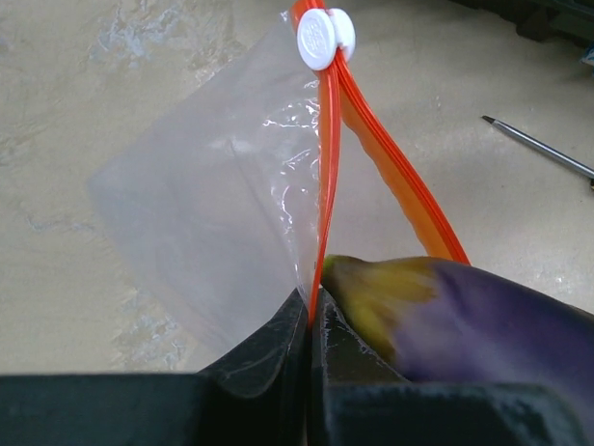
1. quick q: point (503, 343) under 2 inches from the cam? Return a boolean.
False
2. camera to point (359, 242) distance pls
About 13.0 inches.
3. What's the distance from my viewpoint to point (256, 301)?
Somewhere near 13.5 inches.
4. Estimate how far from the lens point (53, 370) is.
Maybe 14.6 inches.
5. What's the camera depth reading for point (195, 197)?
Roughly 13.5 inches from the viewpoint.
